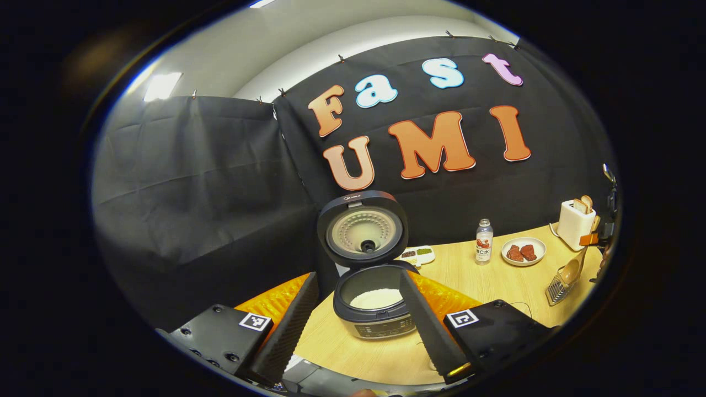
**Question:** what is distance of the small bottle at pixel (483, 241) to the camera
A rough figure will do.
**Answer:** 462 millimeters

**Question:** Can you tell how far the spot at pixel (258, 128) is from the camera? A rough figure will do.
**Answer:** 992 millimeters

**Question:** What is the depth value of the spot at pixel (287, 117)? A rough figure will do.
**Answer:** 1122 millimeters

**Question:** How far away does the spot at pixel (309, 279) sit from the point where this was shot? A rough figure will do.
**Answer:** 123 millimeters

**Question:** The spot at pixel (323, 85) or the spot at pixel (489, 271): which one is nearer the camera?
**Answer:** the spot at pixel (489, 271)

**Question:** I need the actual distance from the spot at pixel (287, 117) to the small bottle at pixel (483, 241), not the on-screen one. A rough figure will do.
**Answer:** 1437 millimeters

